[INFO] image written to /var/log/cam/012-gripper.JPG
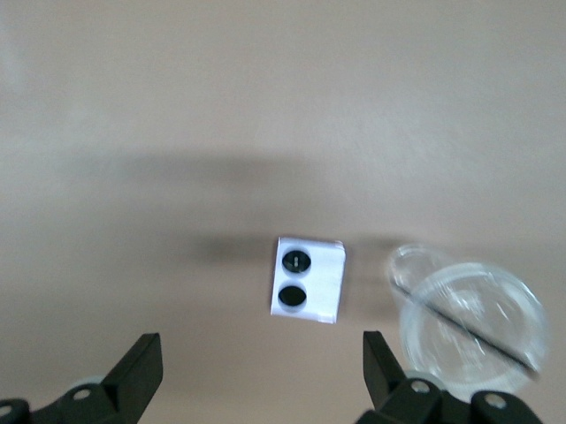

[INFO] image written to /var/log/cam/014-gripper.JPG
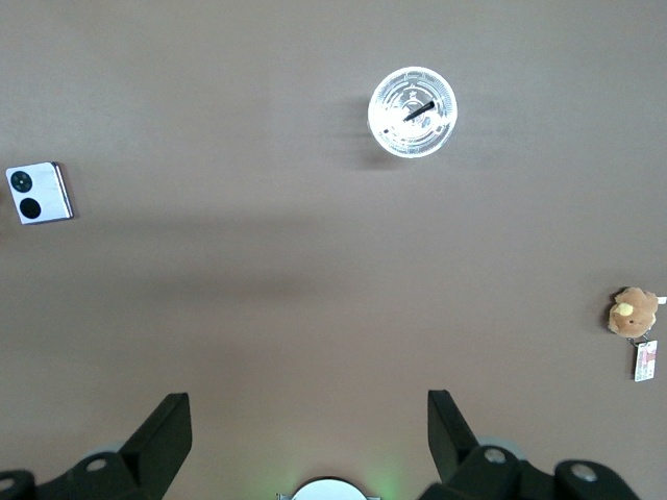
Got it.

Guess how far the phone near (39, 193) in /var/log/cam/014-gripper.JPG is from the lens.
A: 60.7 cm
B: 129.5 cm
A
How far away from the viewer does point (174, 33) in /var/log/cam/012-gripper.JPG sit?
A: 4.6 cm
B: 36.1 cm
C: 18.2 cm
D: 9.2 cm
B
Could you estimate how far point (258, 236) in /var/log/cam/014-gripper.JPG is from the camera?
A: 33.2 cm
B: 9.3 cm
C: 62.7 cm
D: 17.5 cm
C
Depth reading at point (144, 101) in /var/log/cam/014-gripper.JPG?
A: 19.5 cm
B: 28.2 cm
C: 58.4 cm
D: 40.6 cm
C
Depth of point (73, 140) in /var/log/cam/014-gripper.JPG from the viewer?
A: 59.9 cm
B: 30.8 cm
A
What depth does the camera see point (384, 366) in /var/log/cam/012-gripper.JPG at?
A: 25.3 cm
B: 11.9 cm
B
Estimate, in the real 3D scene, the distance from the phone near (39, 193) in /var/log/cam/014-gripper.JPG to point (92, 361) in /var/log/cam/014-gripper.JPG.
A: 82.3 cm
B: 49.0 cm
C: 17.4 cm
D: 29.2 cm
D
